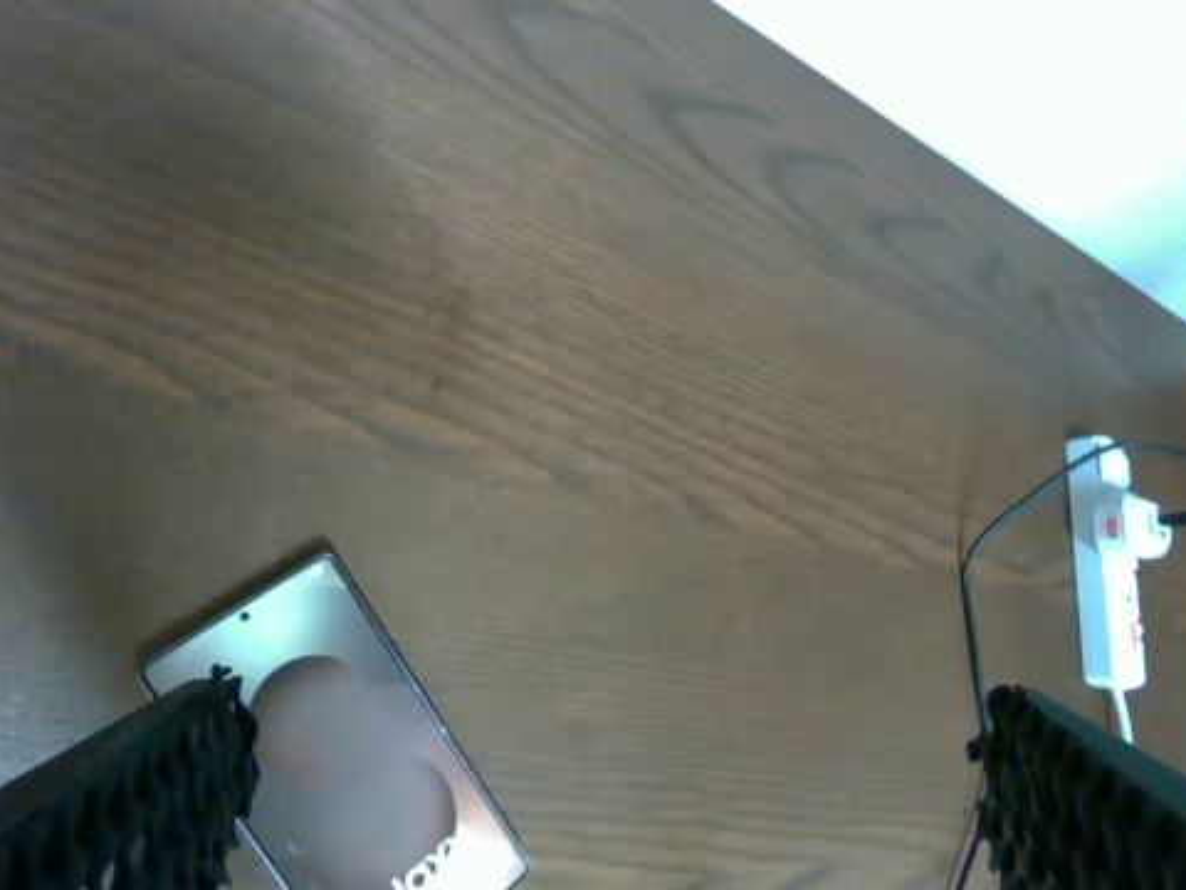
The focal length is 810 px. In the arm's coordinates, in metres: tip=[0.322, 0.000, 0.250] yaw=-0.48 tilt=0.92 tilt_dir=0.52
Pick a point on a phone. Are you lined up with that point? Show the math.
Phone: pixel (376, 817)
Going straight down, the gripper lands at: (230, 686)
Offset right in the image ≈ 0.060 m
Offset up in the image ≈ -0.050 m
Image right, in the arm's axes = (cos(yaw), sin(yaw)) = (cos(-0.48), sin(-0.48)) = (0.887, -0.462)
Image up, in the arm's axes = (-sin(yaw), cos(yaw)) = (0.462, 0.887)
Move = offset right · image right + offset up · image up = 0.060 · (0.887, -0.462) + (-0.050) · (0.462, 0.887) = (0.030, -0.072) m
Target = tip + move = (0.322, 0.000) + (0.030, -0.072) = (0.352, -0.072) m
Length of the move = √(0.030² + (-0.072)²) = 0.078 m
Lined up (within 0.02 m)? 0.078 ≥ 0.02, so no
